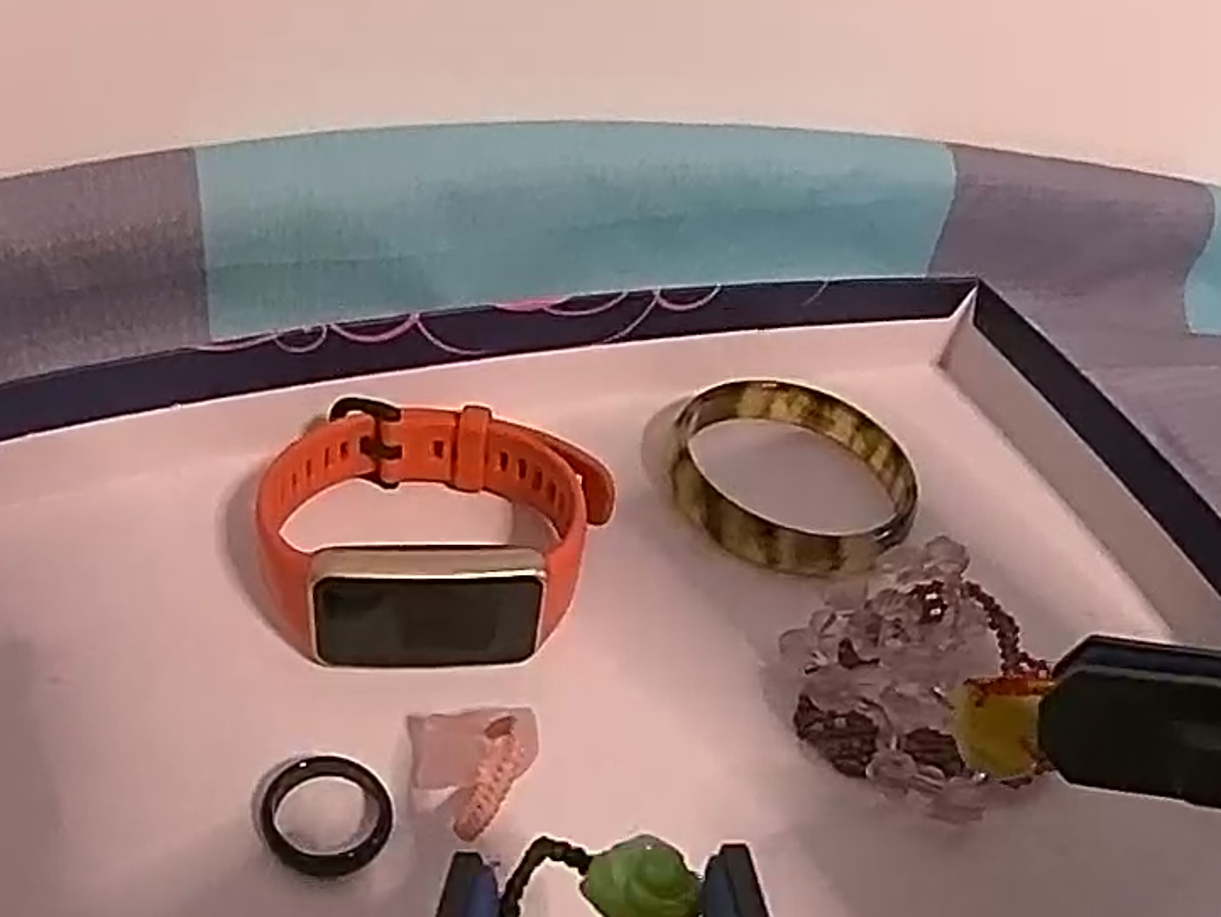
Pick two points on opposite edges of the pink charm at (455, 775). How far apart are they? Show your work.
Real size ≈ 1.9 cm
Opposite edges: (413, 777), (521, 773)
Apparent size = √((521 − 413)² + (777 − 773)²) = 108 px
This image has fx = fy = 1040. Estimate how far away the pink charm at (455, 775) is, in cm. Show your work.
Depth = focal length × real size ÷ apparent size = 1040 × 1.9 ÷ 108 = 18.3 cm
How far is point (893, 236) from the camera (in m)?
0.337
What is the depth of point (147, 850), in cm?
15.9
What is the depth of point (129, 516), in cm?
20.7
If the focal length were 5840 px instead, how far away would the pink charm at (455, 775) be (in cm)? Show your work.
Depth = focal length × real size ÷ apparent size = 5840 × 1.9 ÷ 108 = 102.7 cm
